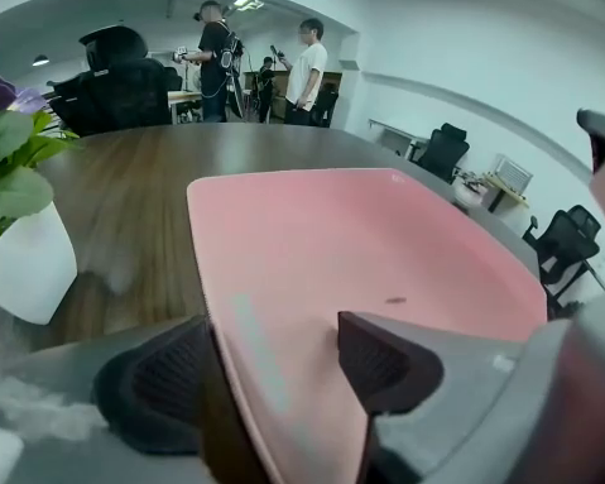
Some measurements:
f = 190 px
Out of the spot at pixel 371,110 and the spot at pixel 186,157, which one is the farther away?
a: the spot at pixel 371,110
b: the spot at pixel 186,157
a

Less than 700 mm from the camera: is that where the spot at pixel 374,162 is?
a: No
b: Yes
b

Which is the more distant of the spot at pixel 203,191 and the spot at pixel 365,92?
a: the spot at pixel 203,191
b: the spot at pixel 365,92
b

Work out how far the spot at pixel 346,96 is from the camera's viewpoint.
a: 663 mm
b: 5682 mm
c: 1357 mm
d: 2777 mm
d

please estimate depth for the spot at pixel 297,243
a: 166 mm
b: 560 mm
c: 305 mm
a

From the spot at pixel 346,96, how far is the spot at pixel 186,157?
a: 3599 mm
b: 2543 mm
a

